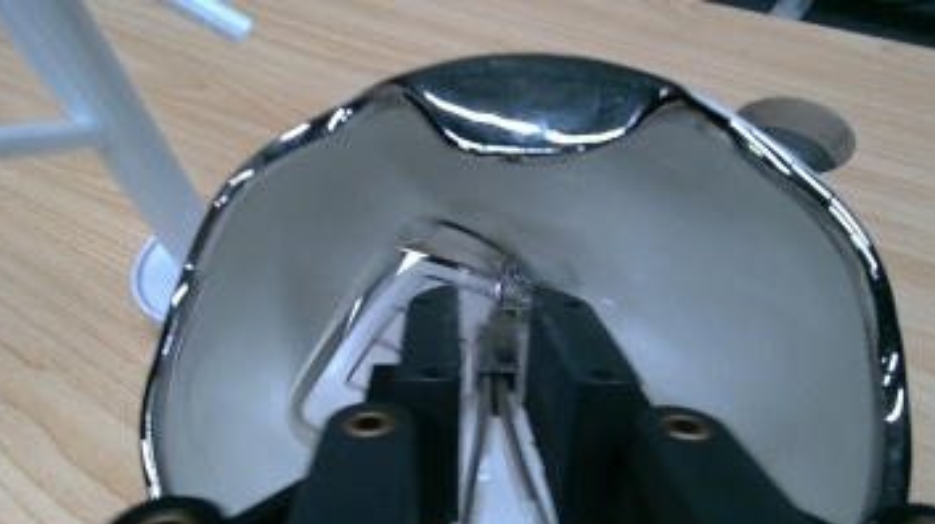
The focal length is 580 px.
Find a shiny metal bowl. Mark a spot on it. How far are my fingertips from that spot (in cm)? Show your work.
Where the fingertips would meet: pixel (492, 350), depth ≈ 11.2 cm
Shiny metal bowl: pixel (523, 101), depth ≈ 9.5 cm
Forward = object depth - fingertip depth = 9.5 - 11.2 = -1.7 cm
Right of the fingertips ≈ 0.4 cm
Down from the fingertips ≈ -4.2 cm
Total distance = √(forward² + right² + down²) = √((-1.7)² + 0.4² + (-4.2)²) = 4.5 cm
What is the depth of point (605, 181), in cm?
11.3
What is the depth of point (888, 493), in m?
0.072
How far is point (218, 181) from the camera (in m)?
0.267
